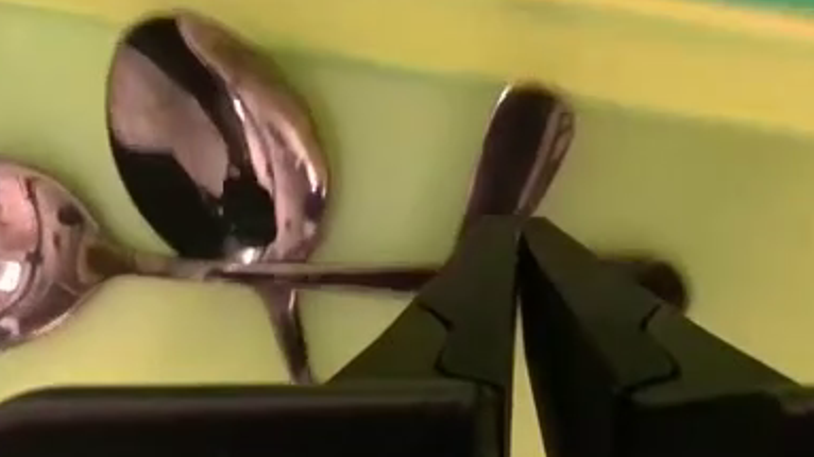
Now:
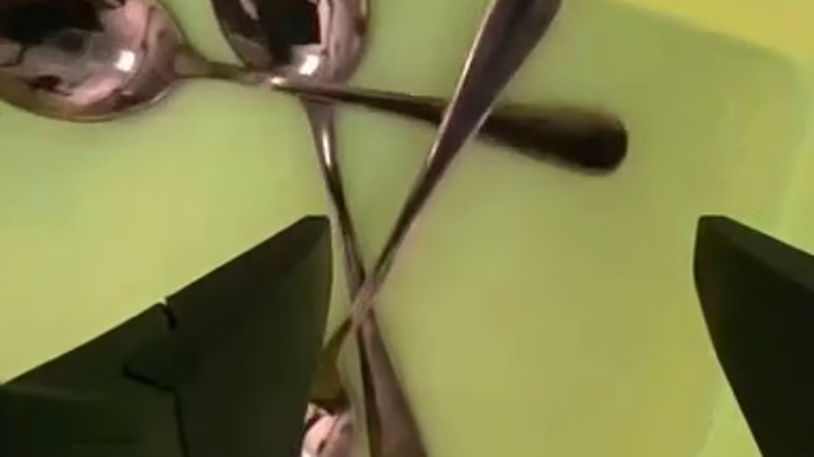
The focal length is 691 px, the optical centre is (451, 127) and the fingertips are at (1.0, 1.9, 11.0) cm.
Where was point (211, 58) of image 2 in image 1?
[140, 247]
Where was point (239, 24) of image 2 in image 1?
[160, 206]
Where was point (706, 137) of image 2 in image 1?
[792, 260]
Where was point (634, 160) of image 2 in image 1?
[701, 306]
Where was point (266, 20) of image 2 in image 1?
[193, 198]
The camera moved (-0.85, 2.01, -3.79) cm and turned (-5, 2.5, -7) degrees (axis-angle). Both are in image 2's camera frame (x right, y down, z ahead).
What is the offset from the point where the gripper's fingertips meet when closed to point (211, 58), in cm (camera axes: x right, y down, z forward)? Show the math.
Same point in image 1: (140, 247)
Lens distortion: small
With the camera's turn undone = (140, 247) rotated by (5, -2.5, 7) degrees = (97, 147)
Shift in x = 97 − 211 = -114 px
Pixels from centre = 97 − 451 = -354 px
Depth = (focal length × move right − pixels from centre × move ahead) ÷ shift = (691 × (-0.85) − (-354) × (-3.79)) ÷ (-114) = (-587.35 − 1341.66) ÷ (-114) = -1929.01 ÷ (-114) = 16.9 cm
Right of the camera = (x − centre x) × depth ÷ focal length = (211 − 451) × 16.9 ÷ 691 = -5.9 cm
Down from the camera = (y − centre y) × depth ÷ focal length = (58 − 127) × 16.9 ÷ 691 = -1.7 cm
From the fingertips = (right, down, depth) − fingertips = (-5.9, -1.7, 16.9) − (1.0, 1.9, 11.0) = (-6.9, -3.6, 5.9) cm
Between the fingers? no
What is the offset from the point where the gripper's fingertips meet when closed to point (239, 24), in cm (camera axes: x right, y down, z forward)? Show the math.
Same point in image 1: (160, 206)
Lens distortion: small
With the camera's turn undone = (160, 206) rotated by (5, -2.5, 7) degrees = (121, 108)
Shift in x = 121 − 239 = -118 px
Pixels from centre = 121 − 451 = -330 px
Depth = (focal length × move right − pixels from centre × move ahead) ÷ shift = (691 × (-0.85) − (-330) × (-3.79)) ÷ (-118) = (-587.35 − 1250.7) ÷ (-118) = -1838.05 ÷ (-118) = 15.6 cm
Right of the camera = (x − centre x) × depth ÷ focal length = (239 − 451) × 15.6 ÷ 691 = -4.8 cm
Down from the camera = (y − centre y) × depth ÷ focal length = (24 − 127) × 15.6 ÷ 691 = -2.3 cm
From the fingertips = (right, down, depth) − fingertips = (-4.8, -2.3, 15.6) − (1.0, 1.9, 11.0) = (-5.8, -4.2, 4.6) cm
Between the fingers? no
